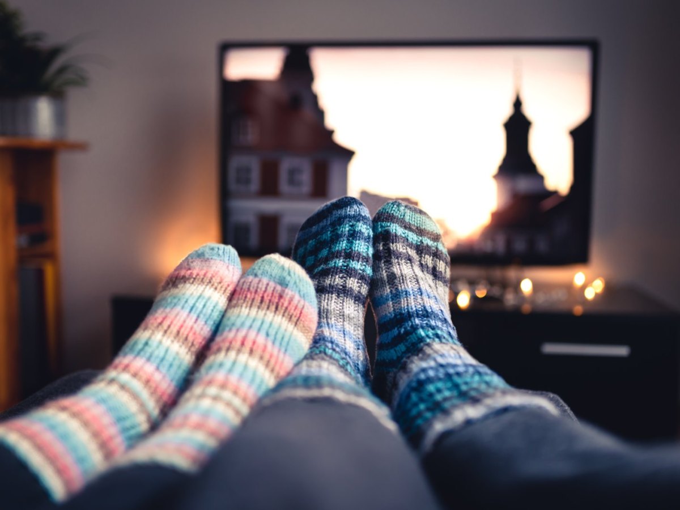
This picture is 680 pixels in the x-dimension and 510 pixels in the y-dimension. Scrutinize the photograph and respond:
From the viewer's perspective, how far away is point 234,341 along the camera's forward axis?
23.3 inches

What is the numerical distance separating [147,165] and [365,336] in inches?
56.3

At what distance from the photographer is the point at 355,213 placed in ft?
3.40

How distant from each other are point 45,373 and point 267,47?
132 centimetres

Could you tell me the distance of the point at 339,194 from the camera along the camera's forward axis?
6.25 ft

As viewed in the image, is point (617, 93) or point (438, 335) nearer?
point (438, 335)

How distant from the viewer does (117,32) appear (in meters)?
2.06

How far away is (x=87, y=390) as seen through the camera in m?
0.51

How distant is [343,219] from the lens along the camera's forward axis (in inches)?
40.4

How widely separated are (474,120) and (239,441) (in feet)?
5.38

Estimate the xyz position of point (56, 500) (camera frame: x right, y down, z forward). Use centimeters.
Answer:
(-19, 17, 40)

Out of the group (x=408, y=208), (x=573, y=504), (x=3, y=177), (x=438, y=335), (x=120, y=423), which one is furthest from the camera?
(x=3, y=177)

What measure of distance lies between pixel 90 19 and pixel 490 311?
169 centimetres

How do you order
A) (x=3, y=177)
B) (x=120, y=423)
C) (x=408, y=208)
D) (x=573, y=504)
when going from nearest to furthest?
(x=573, y=504) < (x=120, y=423) < (x=408, y=208) < (x=3, y=177)

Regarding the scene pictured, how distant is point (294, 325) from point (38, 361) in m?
1.65

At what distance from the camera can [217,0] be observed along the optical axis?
6.56ft

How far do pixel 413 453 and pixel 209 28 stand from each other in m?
1.91

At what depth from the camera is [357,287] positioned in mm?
880

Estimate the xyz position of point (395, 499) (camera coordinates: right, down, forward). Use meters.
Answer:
(0.03, 0.14, 0.33)

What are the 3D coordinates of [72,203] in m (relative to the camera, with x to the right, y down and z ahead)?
(-0.99, -0.19, 2.16)

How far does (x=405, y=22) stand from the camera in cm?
194

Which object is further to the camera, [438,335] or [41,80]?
[41,80]
